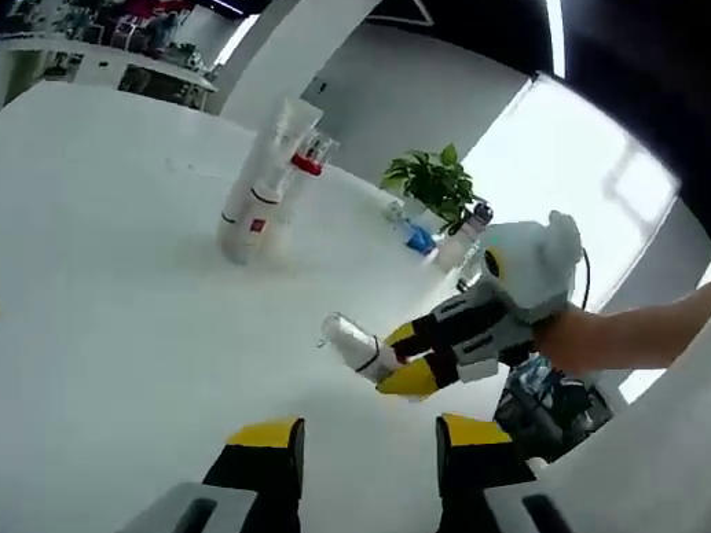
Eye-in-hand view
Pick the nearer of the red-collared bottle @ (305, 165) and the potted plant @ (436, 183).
The red-collared bottle

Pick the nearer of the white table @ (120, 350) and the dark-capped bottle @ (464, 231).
The white table

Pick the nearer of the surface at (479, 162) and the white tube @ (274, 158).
The white tube @ (274, 158)

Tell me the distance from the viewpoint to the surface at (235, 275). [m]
Approximately 0.290 m

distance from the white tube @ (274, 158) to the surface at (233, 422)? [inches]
Approximately 9.7 in

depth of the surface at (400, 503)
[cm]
Approximately 17.0 cm

